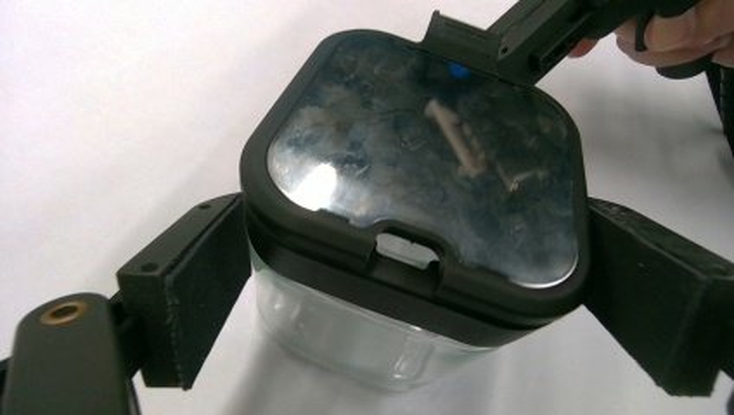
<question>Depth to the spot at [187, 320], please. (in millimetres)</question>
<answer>70</answer>
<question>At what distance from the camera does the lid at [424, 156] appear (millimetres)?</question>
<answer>74</answer>
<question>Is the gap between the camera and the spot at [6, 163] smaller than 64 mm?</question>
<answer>Nope</answer>
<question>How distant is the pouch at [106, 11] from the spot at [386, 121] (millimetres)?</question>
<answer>Not in this picture</answer>
